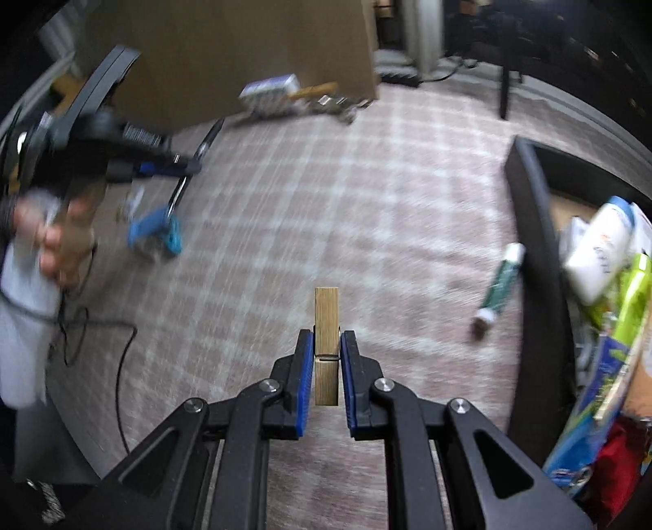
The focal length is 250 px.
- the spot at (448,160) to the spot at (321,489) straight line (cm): 31.4
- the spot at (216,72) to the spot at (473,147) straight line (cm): 38.7
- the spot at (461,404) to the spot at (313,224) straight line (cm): 18.6
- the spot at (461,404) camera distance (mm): 63
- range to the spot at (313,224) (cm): 21.9
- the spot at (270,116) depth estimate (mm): 318
